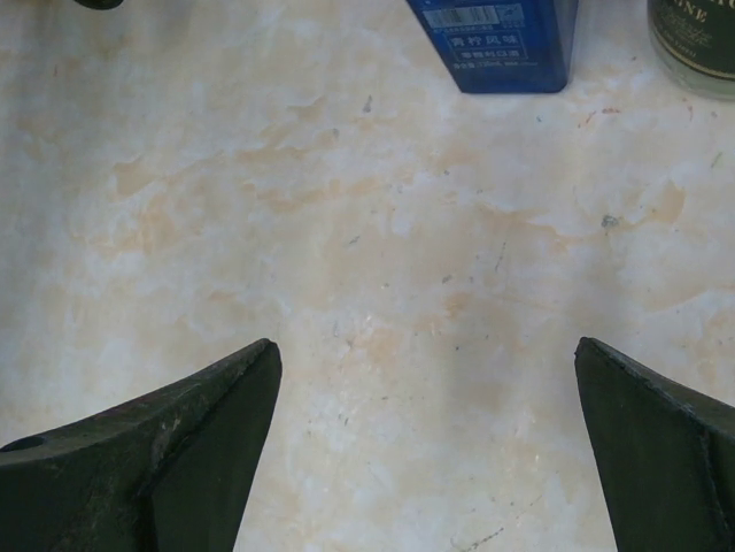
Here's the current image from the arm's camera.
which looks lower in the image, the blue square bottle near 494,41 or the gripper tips The gripper tips are lower in the image.
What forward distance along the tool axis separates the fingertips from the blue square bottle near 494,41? Something like 13.8 cm.
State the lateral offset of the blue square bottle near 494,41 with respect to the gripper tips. 2.7 cm right, approximately.
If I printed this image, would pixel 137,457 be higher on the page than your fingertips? No.
